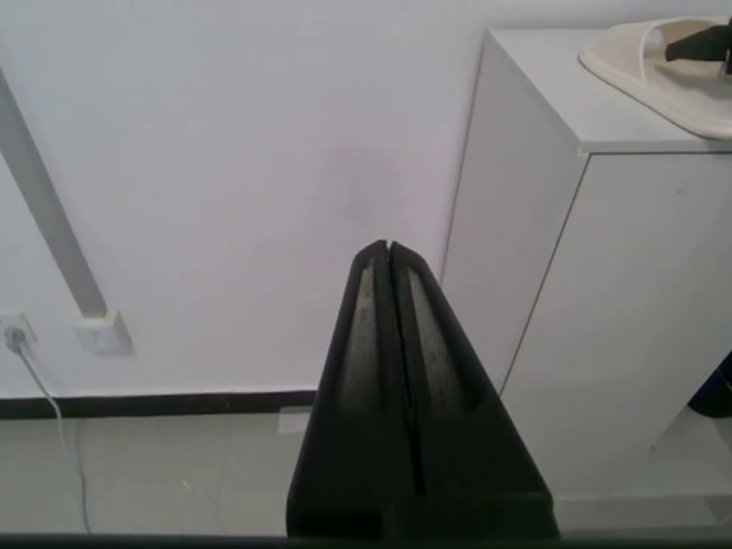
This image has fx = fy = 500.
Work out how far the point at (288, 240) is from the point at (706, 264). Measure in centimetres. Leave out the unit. 55.0
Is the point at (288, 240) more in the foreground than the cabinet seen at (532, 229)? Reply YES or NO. NO
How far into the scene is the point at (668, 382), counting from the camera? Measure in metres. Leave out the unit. 0.623
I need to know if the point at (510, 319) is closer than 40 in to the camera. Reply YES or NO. YES
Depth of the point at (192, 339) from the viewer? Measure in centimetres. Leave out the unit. 94.1
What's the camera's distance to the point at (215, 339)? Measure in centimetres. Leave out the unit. 94.6
